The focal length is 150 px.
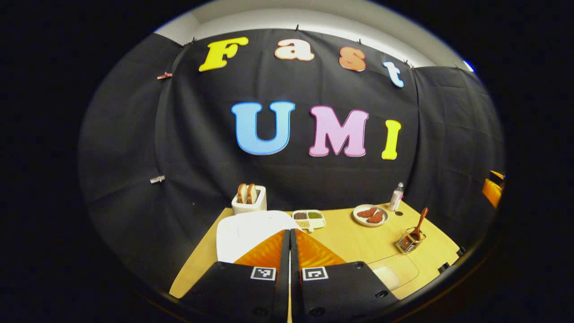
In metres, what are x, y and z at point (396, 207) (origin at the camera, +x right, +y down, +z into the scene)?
(0.631, 0.285, 0.624)

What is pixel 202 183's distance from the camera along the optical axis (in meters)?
0.701

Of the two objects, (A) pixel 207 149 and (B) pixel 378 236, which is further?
(A) pixel 207 149

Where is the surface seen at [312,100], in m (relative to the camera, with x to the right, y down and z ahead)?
(0.128, -0.379, 0.671)

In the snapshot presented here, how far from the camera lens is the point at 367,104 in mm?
687

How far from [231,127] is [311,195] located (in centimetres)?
60.2

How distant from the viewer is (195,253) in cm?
35.2

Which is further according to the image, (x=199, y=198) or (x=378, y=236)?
(x=199, y=198)

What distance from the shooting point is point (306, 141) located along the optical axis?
28.37 inches

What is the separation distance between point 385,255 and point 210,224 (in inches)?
38.13

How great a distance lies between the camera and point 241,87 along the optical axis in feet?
1.998

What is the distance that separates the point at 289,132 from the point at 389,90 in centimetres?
75.7

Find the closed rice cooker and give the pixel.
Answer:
(246, 229)

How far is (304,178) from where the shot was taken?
0.767 metres

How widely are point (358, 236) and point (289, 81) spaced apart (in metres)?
0.898

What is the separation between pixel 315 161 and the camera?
75.3 centimetres

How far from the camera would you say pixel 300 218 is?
2.150ft
